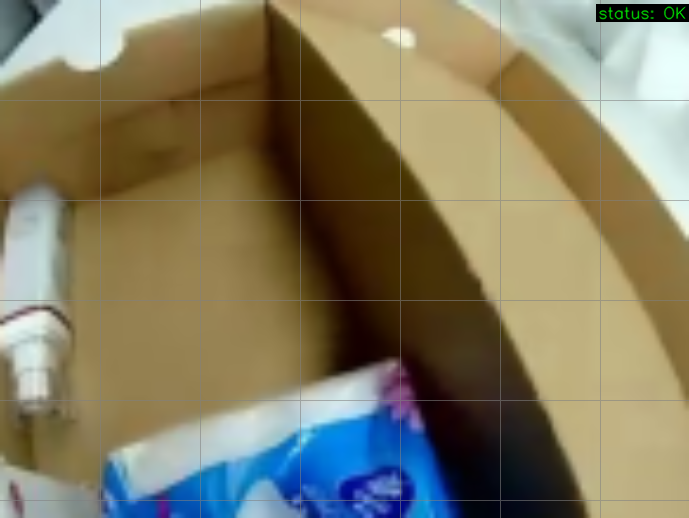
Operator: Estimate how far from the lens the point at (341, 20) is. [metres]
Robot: about 0.195 m
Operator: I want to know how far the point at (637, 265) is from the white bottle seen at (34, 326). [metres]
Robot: about 0.271 m
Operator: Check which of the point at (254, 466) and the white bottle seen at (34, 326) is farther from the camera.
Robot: the white bottle seen at (34, 326)
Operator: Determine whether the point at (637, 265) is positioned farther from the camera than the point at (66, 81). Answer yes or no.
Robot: yes
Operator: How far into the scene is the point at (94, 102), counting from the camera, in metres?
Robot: about 0.173 m
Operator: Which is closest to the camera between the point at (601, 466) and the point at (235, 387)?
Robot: the point at (601, 466)
